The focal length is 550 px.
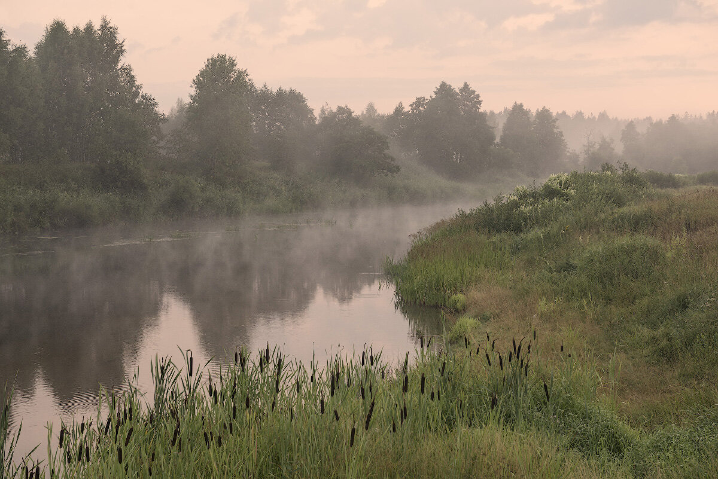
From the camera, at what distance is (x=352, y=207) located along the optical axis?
59.3m

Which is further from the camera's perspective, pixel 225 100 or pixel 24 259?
pixel 225 100

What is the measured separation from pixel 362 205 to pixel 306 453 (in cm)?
5719

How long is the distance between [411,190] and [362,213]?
660 inches

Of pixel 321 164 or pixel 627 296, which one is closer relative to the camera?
pixel 627 296

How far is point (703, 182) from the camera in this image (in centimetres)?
3366

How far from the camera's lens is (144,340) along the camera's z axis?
39.3 feet

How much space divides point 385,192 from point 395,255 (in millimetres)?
42119

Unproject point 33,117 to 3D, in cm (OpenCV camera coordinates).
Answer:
(-2891, -1085, 4894)

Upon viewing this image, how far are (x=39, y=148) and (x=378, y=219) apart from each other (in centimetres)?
3294

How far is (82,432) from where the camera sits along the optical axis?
12.9 ft

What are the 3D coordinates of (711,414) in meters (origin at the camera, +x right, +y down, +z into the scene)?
(3.59, 1.78, 5.61)

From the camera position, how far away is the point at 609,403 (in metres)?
6.08

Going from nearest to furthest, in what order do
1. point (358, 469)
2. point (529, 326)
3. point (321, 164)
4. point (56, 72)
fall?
1. point (358, 469)
2. point (529, 326)
3. point (56, 72)
4. point (321, 164)

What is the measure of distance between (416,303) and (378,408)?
998 centimetres

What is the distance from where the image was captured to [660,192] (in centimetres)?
2230

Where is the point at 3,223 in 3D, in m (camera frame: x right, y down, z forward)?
(-20.07, -0.88, 31.11)

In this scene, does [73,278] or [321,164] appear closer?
[73,278]

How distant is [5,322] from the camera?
1363 cm

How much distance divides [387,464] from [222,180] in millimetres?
53723

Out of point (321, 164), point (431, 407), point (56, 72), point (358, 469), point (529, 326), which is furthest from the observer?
point (321, 164)

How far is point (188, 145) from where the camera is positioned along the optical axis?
5934cm

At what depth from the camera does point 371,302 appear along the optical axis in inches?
609
